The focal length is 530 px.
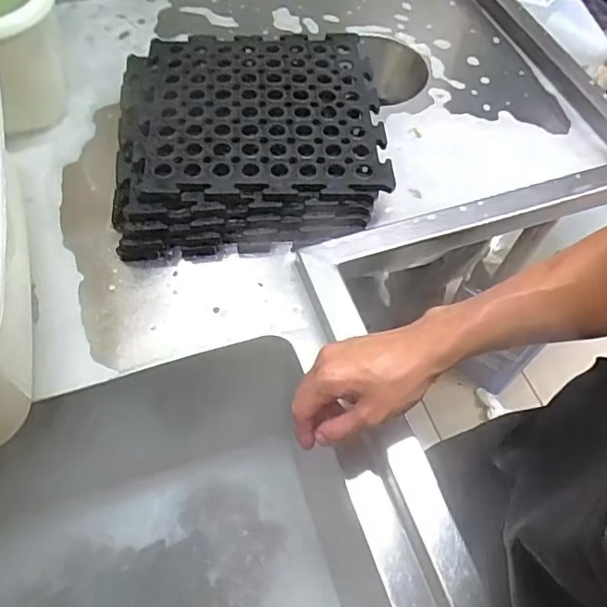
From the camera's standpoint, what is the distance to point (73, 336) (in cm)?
57.8

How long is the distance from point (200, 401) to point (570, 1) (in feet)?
3.146

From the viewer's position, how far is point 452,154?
76.4 centimetres

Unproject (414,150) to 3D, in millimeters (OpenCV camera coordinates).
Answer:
(158, -218, 753)

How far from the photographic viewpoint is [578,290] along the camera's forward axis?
1.287 feet

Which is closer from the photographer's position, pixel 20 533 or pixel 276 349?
pixel 276 349

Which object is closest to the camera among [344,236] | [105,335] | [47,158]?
[105,335]

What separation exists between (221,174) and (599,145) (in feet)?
1.749

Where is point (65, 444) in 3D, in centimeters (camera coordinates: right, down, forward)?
(-34.7, 20.5, 76.9)

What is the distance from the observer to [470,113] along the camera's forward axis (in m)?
0.789

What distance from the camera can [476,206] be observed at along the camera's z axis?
649 mm

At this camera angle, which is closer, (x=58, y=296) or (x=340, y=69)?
(x=58, y=296)

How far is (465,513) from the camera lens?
17.55 inches

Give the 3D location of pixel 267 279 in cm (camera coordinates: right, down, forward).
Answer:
(-4.2, -2.8, 62.8)

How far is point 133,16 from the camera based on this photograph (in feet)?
2.888

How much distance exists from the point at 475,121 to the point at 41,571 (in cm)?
88.8

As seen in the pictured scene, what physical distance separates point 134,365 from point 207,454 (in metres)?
0.315

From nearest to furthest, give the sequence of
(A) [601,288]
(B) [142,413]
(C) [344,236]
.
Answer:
(A) [601,288] < (C) [344,236] < (B) [142,413]

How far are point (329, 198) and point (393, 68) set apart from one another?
400mm

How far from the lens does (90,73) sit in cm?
81.8

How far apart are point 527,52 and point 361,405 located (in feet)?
2.413

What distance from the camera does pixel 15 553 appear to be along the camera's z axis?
0.728 meters

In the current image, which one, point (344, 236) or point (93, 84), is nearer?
point (344, 236)
